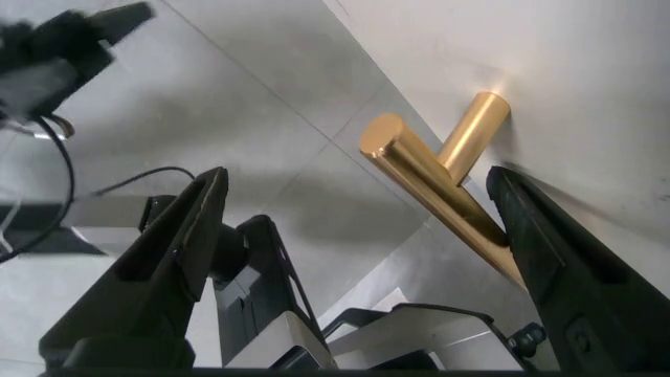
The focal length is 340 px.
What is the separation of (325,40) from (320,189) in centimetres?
28.9

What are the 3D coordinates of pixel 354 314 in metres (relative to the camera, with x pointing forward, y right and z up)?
(0.627, 0.047, -0.239)

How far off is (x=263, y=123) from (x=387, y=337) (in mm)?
418

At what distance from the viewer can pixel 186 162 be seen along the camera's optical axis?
1.921 feet

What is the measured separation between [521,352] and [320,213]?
43.8cm

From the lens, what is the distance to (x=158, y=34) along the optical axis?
1.562 feet

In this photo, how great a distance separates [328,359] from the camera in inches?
15.09

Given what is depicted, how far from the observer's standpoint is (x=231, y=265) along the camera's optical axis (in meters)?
0.477

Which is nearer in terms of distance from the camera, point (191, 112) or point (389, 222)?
point (191, 112)

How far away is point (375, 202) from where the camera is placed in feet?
2.537

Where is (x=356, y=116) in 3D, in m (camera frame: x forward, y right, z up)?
(0.642, 0.051, 0.133)

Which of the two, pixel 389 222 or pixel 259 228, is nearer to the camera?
pixel 259 228

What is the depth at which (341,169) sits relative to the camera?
695 mm

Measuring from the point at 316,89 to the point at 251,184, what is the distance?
0.711 ft

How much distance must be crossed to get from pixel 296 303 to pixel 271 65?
366 millimetres

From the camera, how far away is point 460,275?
0.741 metres

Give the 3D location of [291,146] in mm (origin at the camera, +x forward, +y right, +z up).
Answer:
(631, -71, 76)

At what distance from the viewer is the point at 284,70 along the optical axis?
0.554m

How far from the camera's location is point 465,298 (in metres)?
0.710

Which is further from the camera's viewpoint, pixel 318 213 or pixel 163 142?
pixel 318 213

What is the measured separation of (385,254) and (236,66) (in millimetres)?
595
